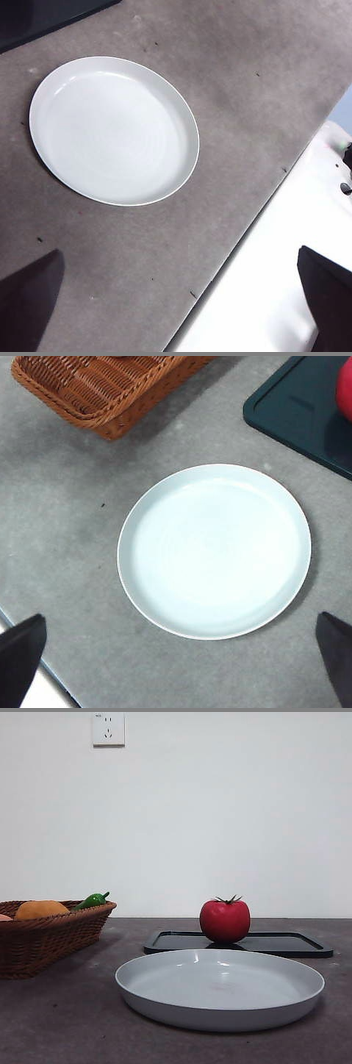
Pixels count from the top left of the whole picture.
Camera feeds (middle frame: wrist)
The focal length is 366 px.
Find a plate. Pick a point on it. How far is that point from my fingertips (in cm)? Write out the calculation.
Where the fingertips would meet: pixel (183, 625), depth ≈ 12.3 cm
Plate: pixel (214, 550), depth ≈ 36.4 cm
Ahead = object depth - fingertip depth = 36.4 - 12.3 = 24.1 cm
Right of the fingertips ≈ 3.3 cm
Down from the fingertips ≈ -1.6 cm
Total distance = √(ahead² + right² + down²) = √(24.1² + 3.3² + (-1.6)²) = 24.4 cm
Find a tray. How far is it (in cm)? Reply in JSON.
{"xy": [305, 415], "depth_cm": 41.6}
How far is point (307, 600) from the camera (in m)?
0.328
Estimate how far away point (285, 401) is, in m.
0.432
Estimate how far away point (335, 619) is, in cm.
11.5
